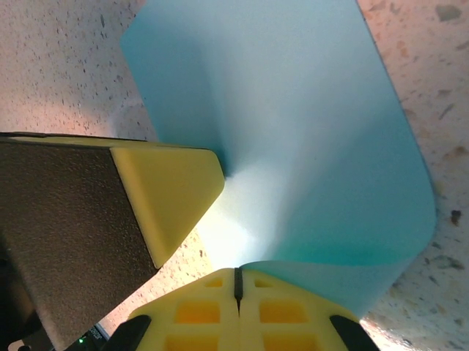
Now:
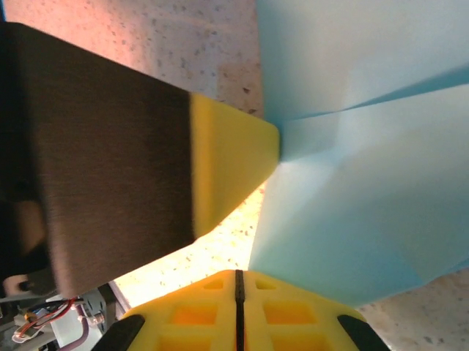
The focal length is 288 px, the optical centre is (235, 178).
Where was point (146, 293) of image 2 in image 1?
out of view
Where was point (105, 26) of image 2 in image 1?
hidden
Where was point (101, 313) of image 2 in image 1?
out of view
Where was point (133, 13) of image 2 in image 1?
hidden
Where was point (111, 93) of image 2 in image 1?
moved
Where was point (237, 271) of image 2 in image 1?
on the gripper
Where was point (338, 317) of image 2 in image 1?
on the gripper
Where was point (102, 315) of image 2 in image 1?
out of view
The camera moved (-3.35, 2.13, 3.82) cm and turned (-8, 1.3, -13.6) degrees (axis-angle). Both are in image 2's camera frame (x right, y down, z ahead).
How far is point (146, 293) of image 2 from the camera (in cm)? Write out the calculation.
In image 1: out of view, so can't triangulate
Estimated depth ≈ 21.2 cm
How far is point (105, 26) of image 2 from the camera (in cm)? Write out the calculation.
In image 1: hidden, so can't triangulate
Estimated depth ≈ 17.1 cm
